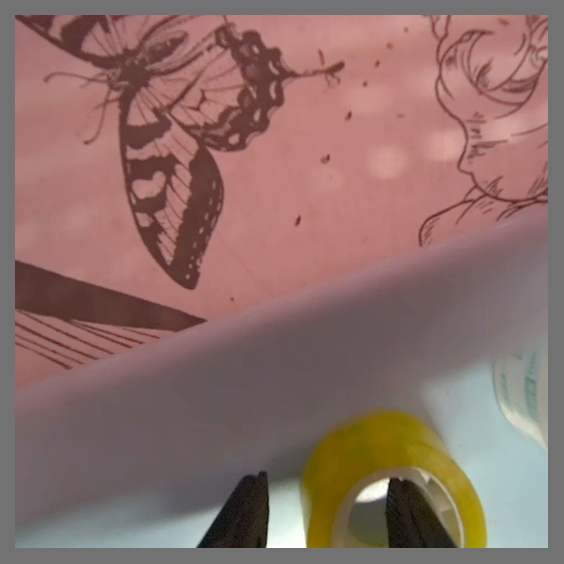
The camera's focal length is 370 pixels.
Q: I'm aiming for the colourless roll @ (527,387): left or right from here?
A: right
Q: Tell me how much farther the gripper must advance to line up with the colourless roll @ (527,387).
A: 1.0 centimeters
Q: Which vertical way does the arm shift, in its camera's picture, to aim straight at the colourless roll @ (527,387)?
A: up
